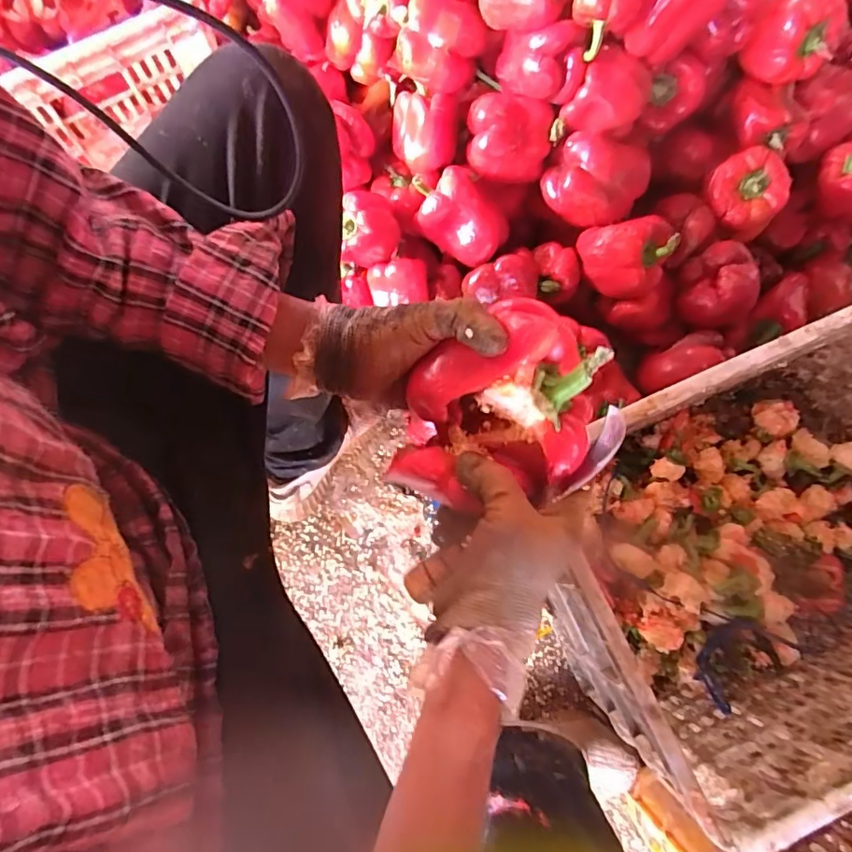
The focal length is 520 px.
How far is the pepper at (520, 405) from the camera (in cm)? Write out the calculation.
Endpoints: (407, 408), (618, 408)
True size: about 12.8 cm
Size in the image = 618 - 407 = 211 px
Depth = focal length * true size / size in the image = 520 * 12.8 / 211 = 31.5 cm
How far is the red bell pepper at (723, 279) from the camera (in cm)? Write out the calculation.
Endpoints: (718, 240), (718, 329)
True size: about 11.4 cm
Size in the image = 329 - 240 = 89 px
Depth = focal length * true size / size in the image = 520 * 11.4 / 89 = 66.6 cm
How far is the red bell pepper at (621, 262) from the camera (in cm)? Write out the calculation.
Endpoints: (576, 243), (678, 243)
True size: about 12.6 cm
Size in the image = 678 - 576 = 102 px
Depth = focal length * true size / size in the image = 520 * 12.6 / 102 = 64.2 cm
